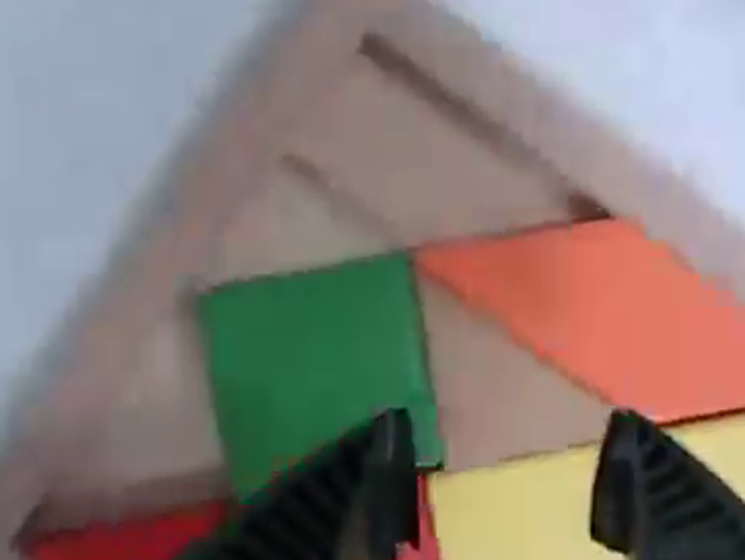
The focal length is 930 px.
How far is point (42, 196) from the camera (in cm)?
15.9
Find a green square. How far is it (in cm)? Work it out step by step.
Position in the image: (309, 371)
Edges: (210, 393), (425, 356)
Size in the image = √((425 − 210)² + (393 − 356)²) = 218 px
Real size ≈ 3.6 cm
Depth = focal length × real size / size in the image = 930 × 3.6 / 218 = 15.4 cm
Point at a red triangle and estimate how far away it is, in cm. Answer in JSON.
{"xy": [122, 552], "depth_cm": 15.6}
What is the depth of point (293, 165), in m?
0.15
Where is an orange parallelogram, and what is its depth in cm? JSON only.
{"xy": [624, 316], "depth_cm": 15.1}
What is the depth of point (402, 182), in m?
0.15
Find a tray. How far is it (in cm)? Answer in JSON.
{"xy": [511, 81], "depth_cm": 15.0}
